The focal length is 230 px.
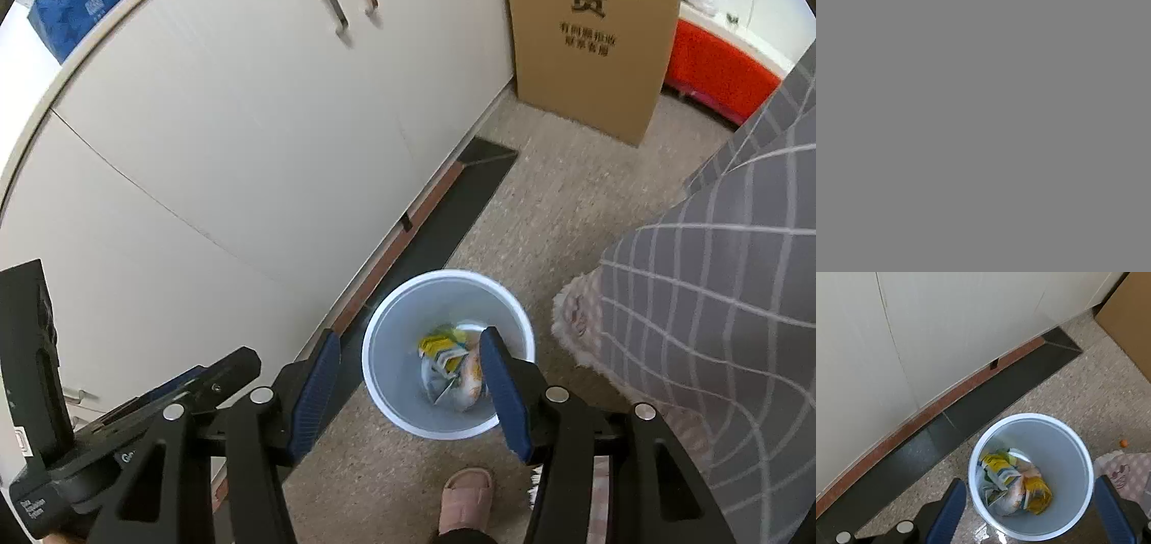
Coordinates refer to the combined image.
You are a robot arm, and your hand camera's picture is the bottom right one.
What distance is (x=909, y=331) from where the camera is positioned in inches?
13.49

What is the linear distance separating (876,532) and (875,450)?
0.25 metres

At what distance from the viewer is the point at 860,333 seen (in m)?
0.27

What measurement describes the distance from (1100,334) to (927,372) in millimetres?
814

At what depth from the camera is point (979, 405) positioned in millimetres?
732

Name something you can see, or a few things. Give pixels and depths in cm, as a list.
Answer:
- white waste bin (1028, 418): 45.3 cm

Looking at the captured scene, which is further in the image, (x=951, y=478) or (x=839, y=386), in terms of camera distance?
(x=951, y=478)

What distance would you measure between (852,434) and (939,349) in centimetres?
26.6

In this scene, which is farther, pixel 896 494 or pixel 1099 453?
pixel 1099 453

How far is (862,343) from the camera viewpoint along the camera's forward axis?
0.29 m

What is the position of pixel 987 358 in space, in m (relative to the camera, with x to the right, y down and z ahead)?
(0.008, -0.143, 0.653)

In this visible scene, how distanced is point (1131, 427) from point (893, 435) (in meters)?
0.86

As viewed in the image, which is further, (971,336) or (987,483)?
(987,483)

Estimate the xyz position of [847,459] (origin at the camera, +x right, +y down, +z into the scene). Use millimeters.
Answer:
(-360, 122, 507)

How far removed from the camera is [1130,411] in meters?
0.79

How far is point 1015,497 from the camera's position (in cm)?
55.6

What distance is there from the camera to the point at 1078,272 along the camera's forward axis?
0.51 metres

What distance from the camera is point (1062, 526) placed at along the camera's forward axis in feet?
1.23
